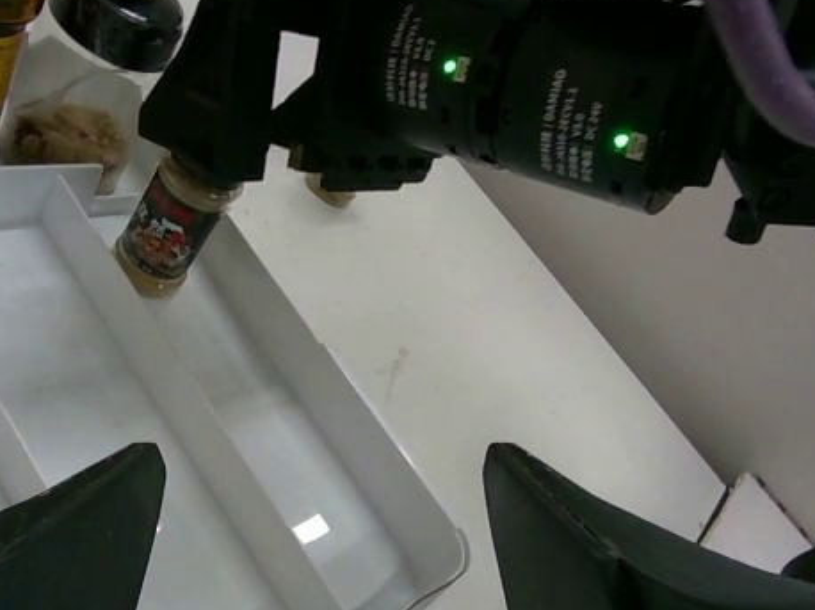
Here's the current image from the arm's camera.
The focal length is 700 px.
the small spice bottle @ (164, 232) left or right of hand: left
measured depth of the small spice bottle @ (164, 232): 0.330 meters
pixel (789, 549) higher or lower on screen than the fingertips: lower
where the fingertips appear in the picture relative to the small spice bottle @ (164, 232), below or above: below
